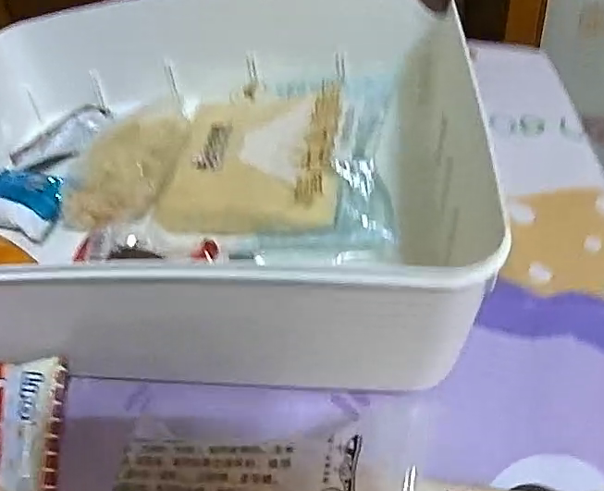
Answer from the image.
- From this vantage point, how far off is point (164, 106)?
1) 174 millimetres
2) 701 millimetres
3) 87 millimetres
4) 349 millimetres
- 4) 349 millimetres
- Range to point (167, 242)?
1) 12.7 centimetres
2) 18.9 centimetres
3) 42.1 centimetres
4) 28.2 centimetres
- 4) 28.2 centimetres
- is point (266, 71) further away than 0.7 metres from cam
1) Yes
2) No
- 2) No
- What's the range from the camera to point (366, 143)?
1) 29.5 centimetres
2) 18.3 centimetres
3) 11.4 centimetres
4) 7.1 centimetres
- 1) 29.5 centimetres
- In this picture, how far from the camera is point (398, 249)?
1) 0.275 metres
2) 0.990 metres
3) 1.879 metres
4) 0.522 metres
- 1) 0.275 metres
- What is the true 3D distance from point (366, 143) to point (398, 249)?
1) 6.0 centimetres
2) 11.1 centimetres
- 1) 6.0 centimetres
